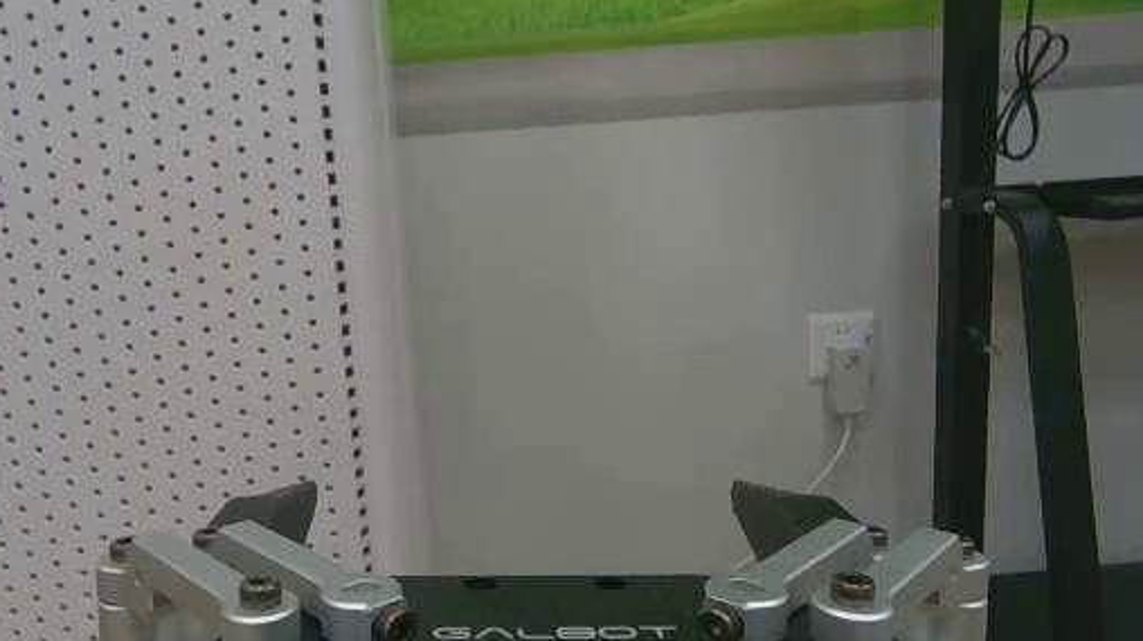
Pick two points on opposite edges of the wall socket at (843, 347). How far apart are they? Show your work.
Physical size ≈ 7.6 cm
Opposite edges: (811, 347), (874, 347)
Apparent size = 874 − 811 = 63 px
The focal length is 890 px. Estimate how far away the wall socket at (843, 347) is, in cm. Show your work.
Distance = focal length × physical size / apparent size = 890 × 7.6 / 63 = 107.4 cm
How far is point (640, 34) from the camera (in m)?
1.05
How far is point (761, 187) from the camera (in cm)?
108.2
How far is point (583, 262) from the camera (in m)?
1.10
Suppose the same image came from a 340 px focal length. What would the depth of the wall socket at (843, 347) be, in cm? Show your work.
Distance = focal length × physical size / apparent size = 340 × 7.6 / 63 = 41.0 cm
